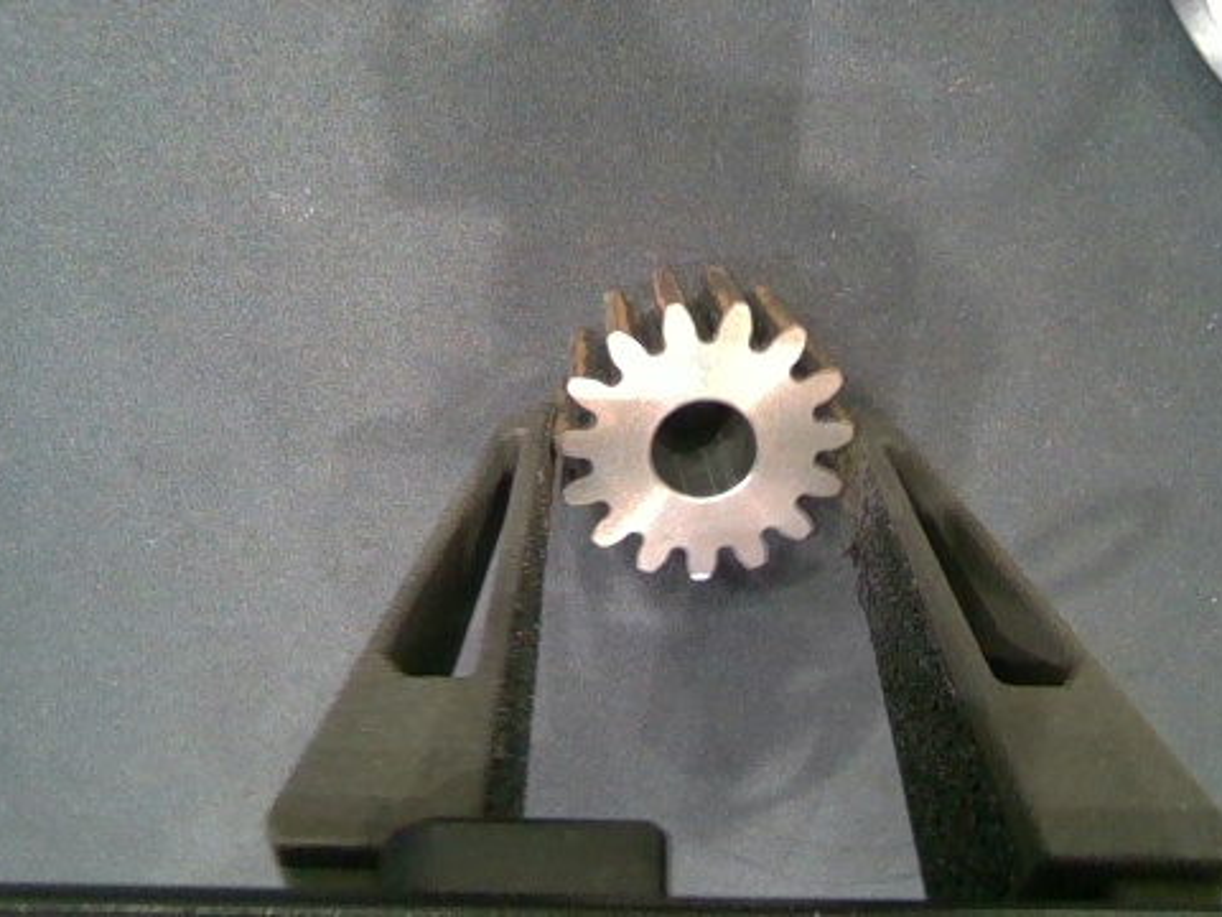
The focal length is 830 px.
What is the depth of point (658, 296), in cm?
12.5
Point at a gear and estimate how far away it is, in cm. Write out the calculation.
Pixel: (747, 467)
Opposite edges: (637, 339), (765, 530)
Size in pixels = √((765 - 637)² + (530 - 339)²) = 230 px
Actual size ≈ 3.4 cm
Distance from the camera = focal length · actual size / size in pixels = 830 · 3.4 / 230 = 12.3 cm
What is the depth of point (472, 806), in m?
0.066
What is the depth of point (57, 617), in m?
0.150
